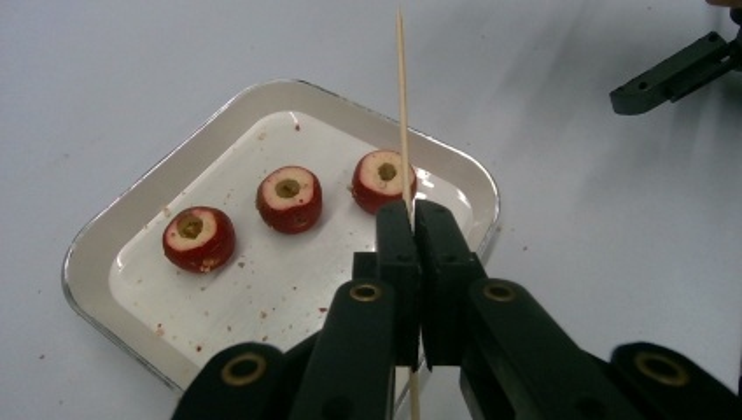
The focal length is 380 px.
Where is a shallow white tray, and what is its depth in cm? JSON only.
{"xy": [174, 314], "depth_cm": 15.8}
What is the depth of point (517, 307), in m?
0.065
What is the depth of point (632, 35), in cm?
27.0
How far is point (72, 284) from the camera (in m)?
0.149
